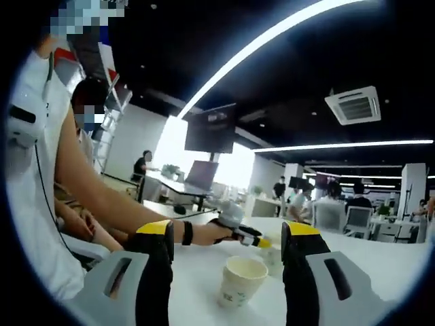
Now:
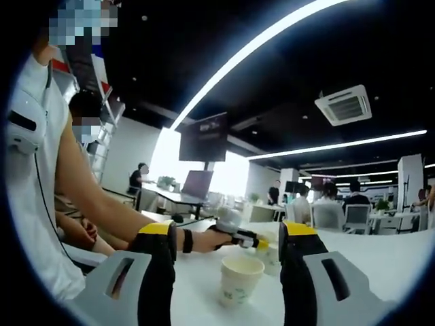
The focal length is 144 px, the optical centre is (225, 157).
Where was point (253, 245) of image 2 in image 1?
[254, 243]
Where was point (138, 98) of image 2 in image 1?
[145, 85]
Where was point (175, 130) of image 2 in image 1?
[182, 118]
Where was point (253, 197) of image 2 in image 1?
[256, 190]
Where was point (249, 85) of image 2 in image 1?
[259, 77]
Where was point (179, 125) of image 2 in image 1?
[187, 114]
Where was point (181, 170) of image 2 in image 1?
[186, 159]
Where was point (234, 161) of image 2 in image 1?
[241, 153]
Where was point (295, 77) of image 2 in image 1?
[306, 73]
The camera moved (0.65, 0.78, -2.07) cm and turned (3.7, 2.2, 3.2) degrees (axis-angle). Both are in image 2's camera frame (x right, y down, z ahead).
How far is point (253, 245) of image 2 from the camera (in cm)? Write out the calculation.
Match in image 1: (254, 243)
Lens distortion: too large to triangulate
Depth ≈ 38.3 cm
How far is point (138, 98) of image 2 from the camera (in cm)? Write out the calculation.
Match in image 1: (145, 85)
Lens distortion: too large to triangulate
Depth ≈ 339.0 cm
